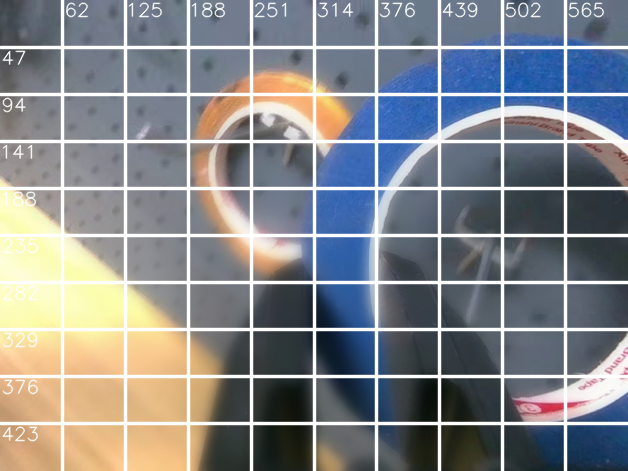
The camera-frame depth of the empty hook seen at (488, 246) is 15.0 cm.
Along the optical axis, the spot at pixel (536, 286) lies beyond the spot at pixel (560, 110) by 6.0 cm.
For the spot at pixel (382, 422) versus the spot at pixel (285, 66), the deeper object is the spot at pixel (285, 66).
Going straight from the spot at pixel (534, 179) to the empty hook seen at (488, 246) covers 3.0 cm.
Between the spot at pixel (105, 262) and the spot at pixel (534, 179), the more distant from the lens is the spot at pixel (105, 262).
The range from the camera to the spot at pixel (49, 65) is 25.5 cm.
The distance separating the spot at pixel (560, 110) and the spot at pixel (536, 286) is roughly 8.3 cm.
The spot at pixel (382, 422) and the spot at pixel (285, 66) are 14.4 cm apart.
